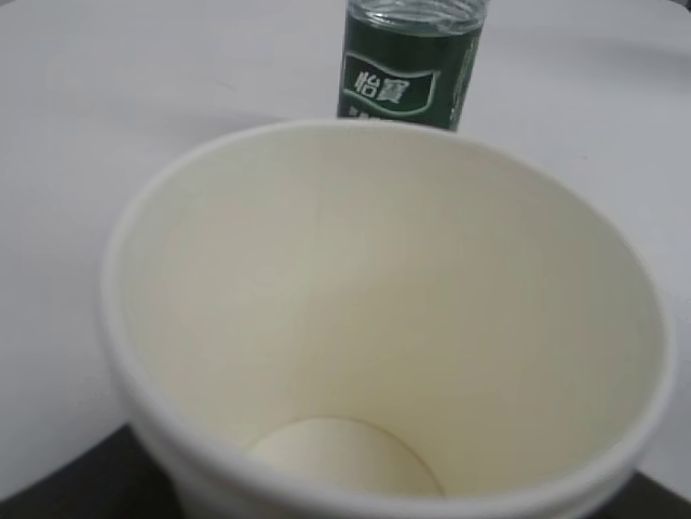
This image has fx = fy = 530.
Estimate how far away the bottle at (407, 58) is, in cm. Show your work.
True span ≈ 5.4 cm
Endpoints: (343, 52), (473, 65)
Span in the image = sqrt((473 - 343)^2 + (65 - 52)^2) = 131 px
Distance from the camera = focal length * true span / span in the image = 530 * 5.4 / 131 = 21.8 cm
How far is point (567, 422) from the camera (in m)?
0.087
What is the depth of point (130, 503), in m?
0.072
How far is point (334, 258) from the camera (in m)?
0.119
